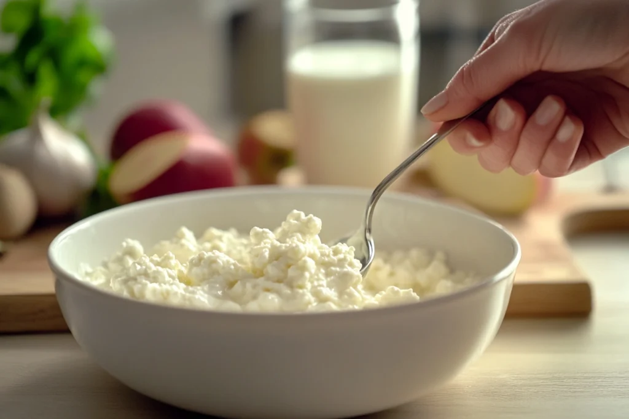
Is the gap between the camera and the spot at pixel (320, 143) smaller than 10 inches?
no

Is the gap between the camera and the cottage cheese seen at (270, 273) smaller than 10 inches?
no

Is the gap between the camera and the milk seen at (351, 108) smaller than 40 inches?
yes

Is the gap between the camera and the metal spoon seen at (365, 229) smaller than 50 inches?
yes

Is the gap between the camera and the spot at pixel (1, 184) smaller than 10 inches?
no

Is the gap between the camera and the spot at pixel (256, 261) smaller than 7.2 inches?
no

